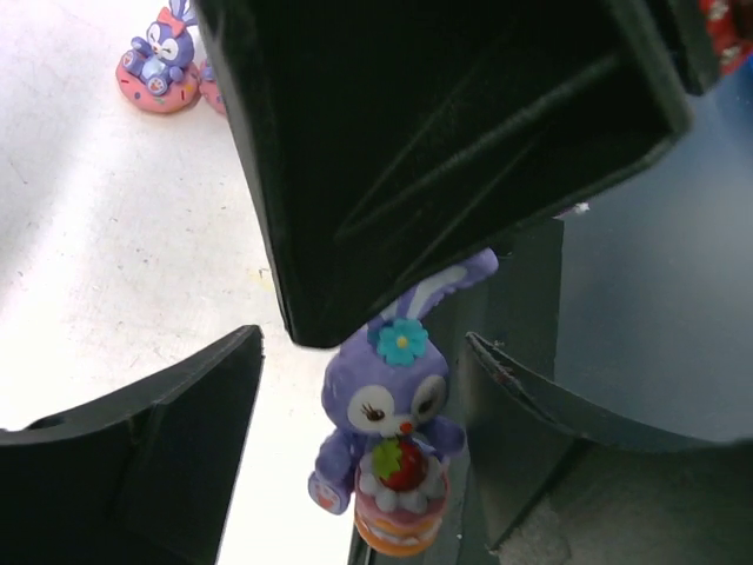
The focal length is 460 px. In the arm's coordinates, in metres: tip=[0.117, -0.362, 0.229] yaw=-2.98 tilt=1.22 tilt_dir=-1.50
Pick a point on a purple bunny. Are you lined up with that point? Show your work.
Purple bunny: at (385, 377)
Going straight down, the gripper lands at: (358, 341)
Error right in the picture: about 0.002 m
Error up in the picture: about -0.015 m
Picture right, in the arm's axes = (cos(yaw), sin(yaw)) = (cos(-2.98), sin(-2.98)) = (-0.987, -0.161)
Picture up, in the arm's axes = (-sin(yaw), cos(yaw)) = (0.161, -0.987)
Move = error right * picture right + error up * picture up = 0.002 * (-0.987, -0.161) + (-0.015) * (0.161, -0.987) = (-0.004, 0.014) m
Target = tip + move = (0.117, -0.362) + (-0.004, 0.014) = (0.113, -0.348) m
Distance to move = sqrt((-0.004)^2 + 0.014^2) = 0.015 m
Lined up (within 0.02 m)? 0.015 < 0.02, so yes
